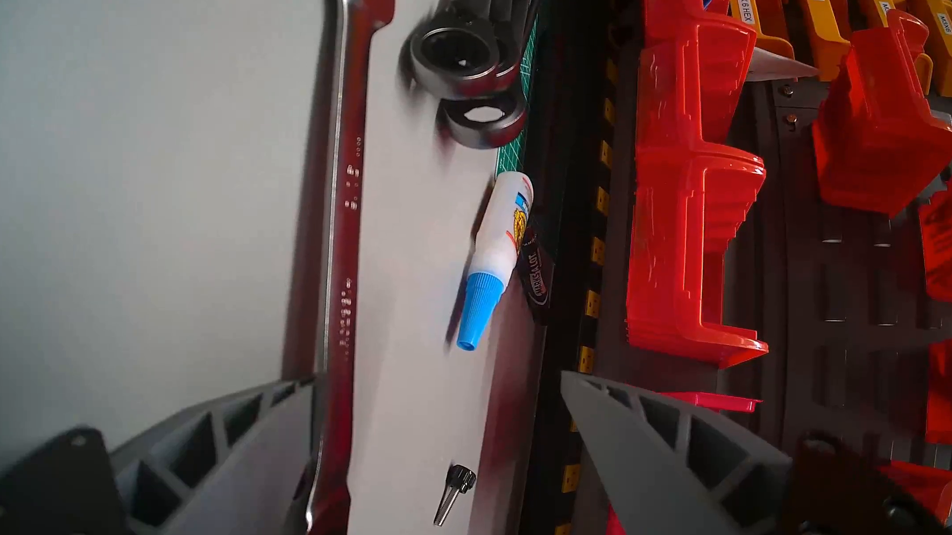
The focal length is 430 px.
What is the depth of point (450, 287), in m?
0.206
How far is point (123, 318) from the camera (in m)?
0.068
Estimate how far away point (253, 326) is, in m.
0.096
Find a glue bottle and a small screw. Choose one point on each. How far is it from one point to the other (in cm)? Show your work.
Glue bottle: at (493, 249), depth ≈ 21.9 cm
Small screw: at (453, 494), depth ≈ 21.9 cm
Difference in the image plane ≈ 13.0 cm
Depth difference = 21.9 - 21.9 = 0.0 cm
Straight-line distance = √(difference in the image plane² + depth difference²) = √(13.0² + 0.0²) = 13.0 cm
